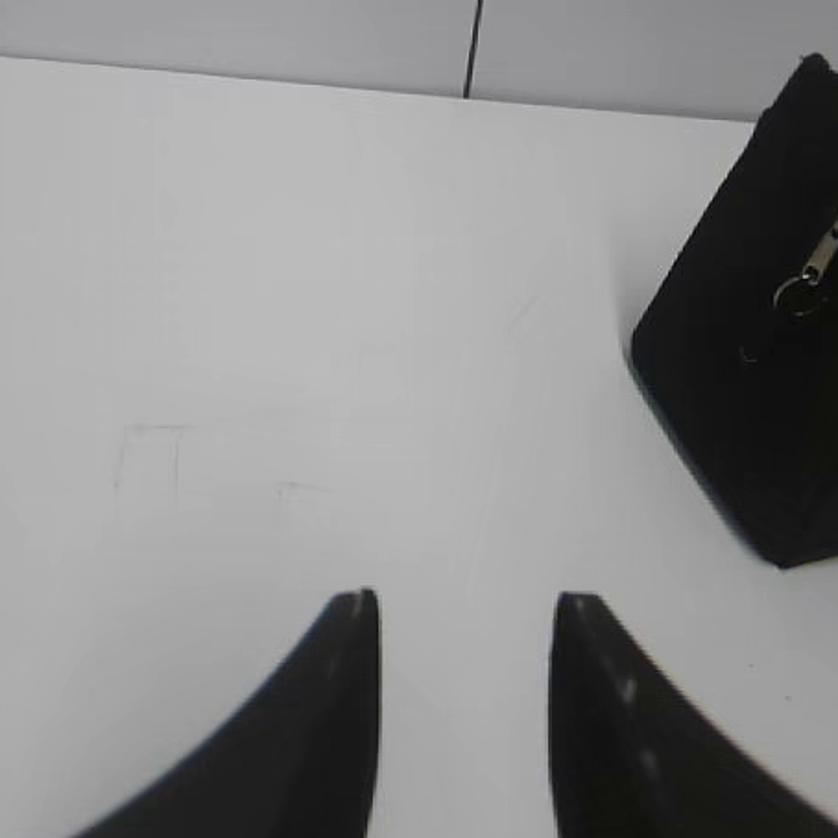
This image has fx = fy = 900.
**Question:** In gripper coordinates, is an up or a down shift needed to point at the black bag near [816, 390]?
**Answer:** Down.

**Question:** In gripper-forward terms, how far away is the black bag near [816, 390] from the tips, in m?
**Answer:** 0.227 m.

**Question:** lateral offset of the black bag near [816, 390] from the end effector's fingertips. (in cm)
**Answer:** Right: 13.4 cm.

